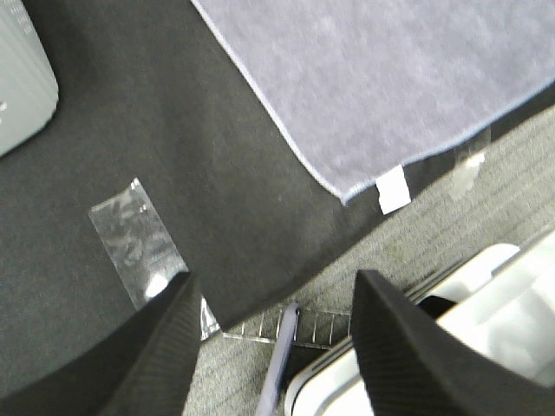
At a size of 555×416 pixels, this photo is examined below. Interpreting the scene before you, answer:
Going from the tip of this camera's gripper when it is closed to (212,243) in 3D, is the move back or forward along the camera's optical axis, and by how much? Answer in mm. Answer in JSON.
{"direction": "forward", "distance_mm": 205}

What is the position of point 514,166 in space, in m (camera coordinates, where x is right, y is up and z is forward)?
(0.699, 0.065, 1.263)

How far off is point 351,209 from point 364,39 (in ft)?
0.517

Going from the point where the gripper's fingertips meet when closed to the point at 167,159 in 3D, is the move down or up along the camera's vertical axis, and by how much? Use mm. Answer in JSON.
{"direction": "up", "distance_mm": 55}

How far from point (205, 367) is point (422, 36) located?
87.8cm

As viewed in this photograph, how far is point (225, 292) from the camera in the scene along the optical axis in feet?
1.036

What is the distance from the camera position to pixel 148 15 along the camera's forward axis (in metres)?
0.379

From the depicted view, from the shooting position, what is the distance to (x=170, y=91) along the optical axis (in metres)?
0.360

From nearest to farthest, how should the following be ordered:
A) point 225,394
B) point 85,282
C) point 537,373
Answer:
point 85,282 → point 537,373 → point 225,394

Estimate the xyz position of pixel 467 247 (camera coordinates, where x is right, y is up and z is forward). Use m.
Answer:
(0.529, -0.161, 1.186)

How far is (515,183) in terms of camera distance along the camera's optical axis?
1249 mm

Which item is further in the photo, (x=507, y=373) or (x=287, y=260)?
(x=287, y=260)

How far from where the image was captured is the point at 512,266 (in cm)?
53.6

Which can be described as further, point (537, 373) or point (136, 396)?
point (537, 373)

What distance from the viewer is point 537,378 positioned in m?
0.493

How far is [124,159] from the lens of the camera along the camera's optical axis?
1.114 ft

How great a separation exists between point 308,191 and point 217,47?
5.96 inches

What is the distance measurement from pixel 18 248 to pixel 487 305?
0.503 meters

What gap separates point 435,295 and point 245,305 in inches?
20.68

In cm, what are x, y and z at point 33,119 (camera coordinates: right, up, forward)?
(-17.9, 5.2, 32.0)

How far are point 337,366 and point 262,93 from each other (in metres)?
0.470

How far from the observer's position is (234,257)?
324 mm

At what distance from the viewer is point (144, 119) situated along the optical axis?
351 millimetres

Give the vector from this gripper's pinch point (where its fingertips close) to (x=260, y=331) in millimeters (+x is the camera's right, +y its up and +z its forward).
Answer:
(-36, -307, 900)

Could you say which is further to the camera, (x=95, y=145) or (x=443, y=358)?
(x=95, y=145)

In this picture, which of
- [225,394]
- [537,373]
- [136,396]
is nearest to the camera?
[136,396]

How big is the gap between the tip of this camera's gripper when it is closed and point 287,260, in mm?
208
